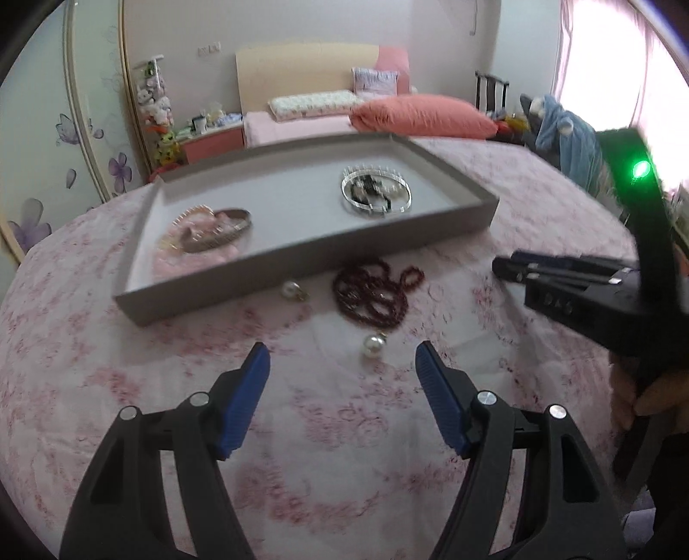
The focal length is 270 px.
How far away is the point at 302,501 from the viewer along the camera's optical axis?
90mm

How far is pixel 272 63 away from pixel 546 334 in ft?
7.244

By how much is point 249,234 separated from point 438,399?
7.57 inches

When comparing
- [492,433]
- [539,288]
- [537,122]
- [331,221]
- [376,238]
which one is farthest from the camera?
[537,122]

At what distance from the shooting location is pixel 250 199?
25.4 centimetres

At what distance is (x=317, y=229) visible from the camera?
219 millimetres

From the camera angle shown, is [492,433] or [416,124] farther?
[416,124]

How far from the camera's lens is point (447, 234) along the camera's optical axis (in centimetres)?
20.9

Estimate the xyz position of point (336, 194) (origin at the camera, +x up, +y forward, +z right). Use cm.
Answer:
(8.7, 25.8, -0.7)

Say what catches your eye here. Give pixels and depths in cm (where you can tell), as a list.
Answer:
- pearl earring [371, 345]: 13.9 cm
- dark red bead string [373, 293]
- grey tray [302, 254]: 16.3 cm

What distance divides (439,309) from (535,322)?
0.265ft

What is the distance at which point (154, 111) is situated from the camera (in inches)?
47.72

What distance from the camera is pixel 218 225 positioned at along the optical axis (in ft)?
0.678

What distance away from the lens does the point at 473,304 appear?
16.9 centimetres

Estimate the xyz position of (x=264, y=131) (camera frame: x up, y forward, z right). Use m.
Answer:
(0.878, 1.329, -0.467)

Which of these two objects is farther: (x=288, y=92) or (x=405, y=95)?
(x=288, y=92)

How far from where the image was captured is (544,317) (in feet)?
0.524

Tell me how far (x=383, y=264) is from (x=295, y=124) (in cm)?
155.0
